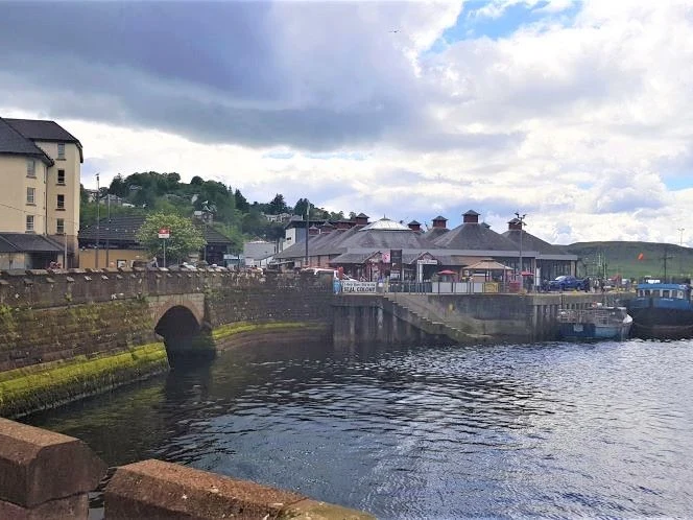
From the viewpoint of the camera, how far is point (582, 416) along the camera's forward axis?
92.7 feet

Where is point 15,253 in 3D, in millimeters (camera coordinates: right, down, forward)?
(-26756, -542, 55652)

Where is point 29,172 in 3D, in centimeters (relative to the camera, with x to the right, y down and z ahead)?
(-2797, -769, 6086)

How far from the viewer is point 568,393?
33.8 meters

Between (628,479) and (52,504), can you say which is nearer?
(52,504)

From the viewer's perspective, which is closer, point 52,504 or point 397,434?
point 52,504

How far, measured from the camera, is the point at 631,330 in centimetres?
7068

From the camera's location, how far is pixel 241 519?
3.33 metres

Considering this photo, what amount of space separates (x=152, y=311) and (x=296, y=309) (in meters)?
19.9

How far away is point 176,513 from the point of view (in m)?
3.49

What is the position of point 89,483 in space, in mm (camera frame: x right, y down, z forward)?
(-1612, 1404, 4322)

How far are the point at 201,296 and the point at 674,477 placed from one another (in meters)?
29.7

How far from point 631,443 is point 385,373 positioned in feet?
55.7

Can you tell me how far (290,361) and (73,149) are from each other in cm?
3894

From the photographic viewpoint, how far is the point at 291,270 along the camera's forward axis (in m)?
56.3

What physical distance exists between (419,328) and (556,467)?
34.4m

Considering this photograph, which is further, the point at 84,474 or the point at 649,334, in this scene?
the point at 649,334

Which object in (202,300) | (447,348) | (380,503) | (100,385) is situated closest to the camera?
(380,503)

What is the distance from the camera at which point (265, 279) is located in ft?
173

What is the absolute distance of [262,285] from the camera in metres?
52.1

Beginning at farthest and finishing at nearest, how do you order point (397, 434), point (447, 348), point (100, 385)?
point (447, 348) > point (100, 385) > point (397, 434)

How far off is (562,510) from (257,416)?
509 inches

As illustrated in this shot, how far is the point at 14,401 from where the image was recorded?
22528 millimetres
